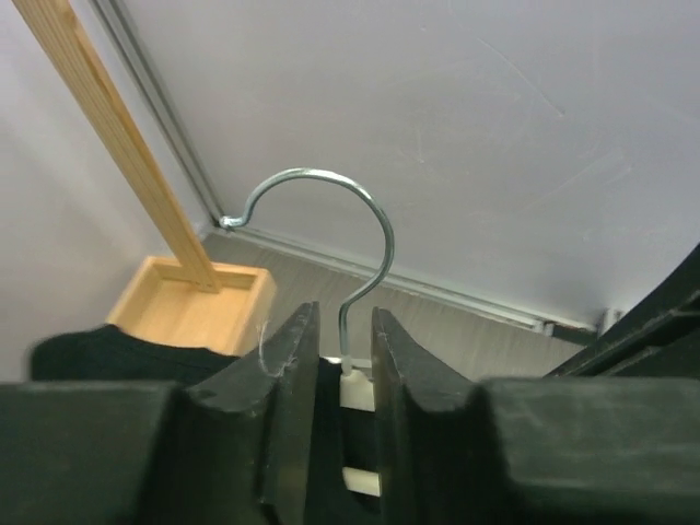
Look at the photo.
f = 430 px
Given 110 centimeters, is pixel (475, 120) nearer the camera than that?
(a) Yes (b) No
a

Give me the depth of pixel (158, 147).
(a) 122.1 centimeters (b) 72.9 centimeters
b

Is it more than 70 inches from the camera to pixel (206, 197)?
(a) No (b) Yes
a

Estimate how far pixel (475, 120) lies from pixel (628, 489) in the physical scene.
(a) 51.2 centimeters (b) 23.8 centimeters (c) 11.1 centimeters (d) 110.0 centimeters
a

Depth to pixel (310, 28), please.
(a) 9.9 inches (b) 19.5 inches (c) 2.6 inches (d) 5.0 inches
b

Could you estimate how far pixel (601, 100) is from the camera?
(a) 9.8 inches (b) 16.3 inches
b

